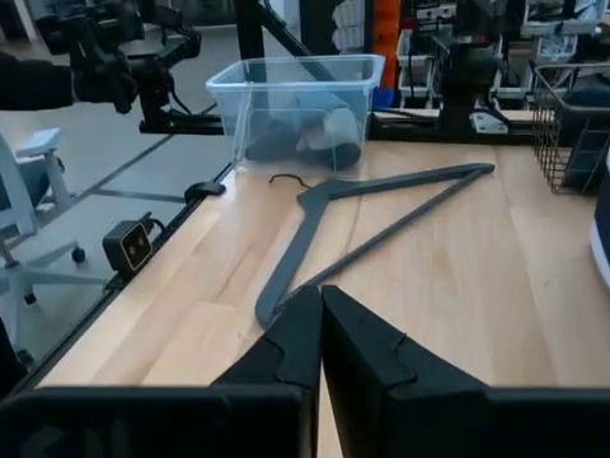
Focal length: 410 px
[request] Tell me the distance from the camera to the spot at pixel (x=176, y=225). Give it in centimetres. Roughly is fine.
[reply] It's 56 cm away.
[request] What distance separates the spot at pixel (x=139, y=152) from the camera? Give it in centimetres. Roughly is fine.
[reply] 325 cm, roughly.
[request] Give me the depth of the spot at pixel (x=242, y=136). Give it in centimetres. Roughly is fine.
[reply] I'd say 65 cm.
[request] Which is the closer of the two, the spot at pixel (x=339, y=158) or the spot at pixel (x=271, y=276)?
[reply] Looks like the spot at pixel (x=271, y=276).
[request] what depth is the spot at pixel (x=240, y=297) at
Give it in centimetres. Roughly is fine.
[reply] About 43 cm.
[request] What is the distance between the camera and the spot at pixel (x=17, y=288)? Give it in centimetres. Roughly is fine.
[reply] 161 cm, roughly.
